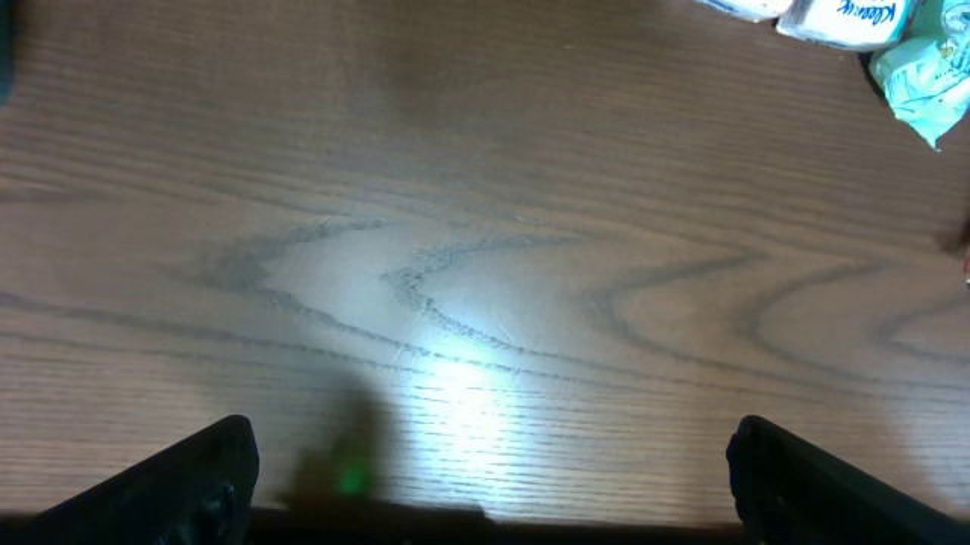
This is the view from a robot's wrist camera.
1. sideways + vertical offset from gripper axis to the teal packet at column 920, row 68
Right: 219 mm / up: 57 mm
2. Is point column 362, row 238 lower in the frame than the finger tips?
No
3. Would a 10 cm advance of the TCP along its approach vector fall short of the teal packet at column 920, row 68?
Yes
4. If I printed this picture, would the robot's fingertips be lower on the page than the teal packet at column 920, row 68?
Yes
